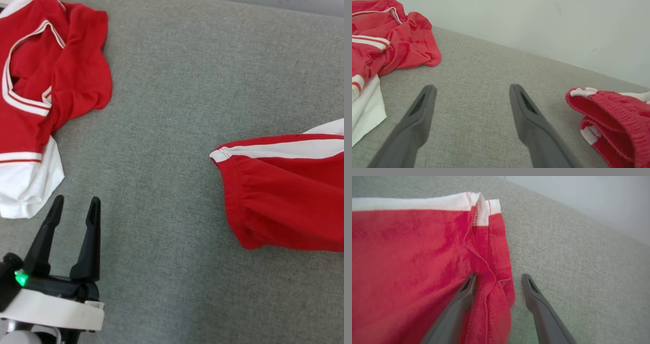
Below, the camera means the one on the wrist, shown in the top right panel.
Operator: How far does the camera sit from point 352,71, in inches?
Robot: 6.2 inches, roughly.
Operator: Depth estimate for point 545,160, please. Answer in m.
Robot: It's roughly 0.071 metres from the lens.
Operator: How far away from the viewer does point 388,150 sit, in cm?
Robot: About 6.0 centimetres.
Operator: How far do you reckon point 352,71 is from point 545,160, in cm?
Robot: Close to 18.7 centimetres.
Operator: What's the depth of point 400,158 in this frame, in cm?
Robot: The camera is 6.0 centimetres from point 400,158.
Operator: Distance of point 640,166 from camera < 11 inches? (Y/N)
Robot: Y
